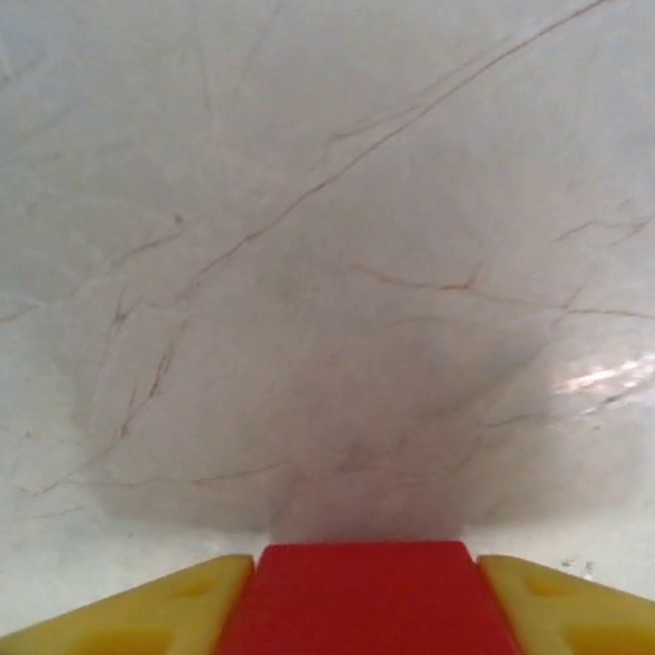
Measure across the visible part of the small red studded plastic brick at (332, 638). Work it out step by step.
True size ~ 3.2 cm
Edges: (220, 638), (514, 638)
Size in the image = 514 - 220 = 294 px
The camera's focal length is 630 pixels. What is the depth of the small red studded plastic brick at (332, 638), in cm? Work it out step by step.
Distance = focal length * true size / size in the image = 630 * 3.2 / 294 = 6.9 cm
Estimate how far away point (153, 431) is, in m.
0.097
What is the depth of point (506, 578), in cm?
8.1
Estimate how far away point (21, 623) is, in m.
0.110
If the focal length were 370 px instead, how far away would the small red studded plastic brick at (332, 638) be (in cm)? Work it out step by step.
Distance = focal length * true size / size in the image = 370 * 3.2 / 294 = 4.0 cm
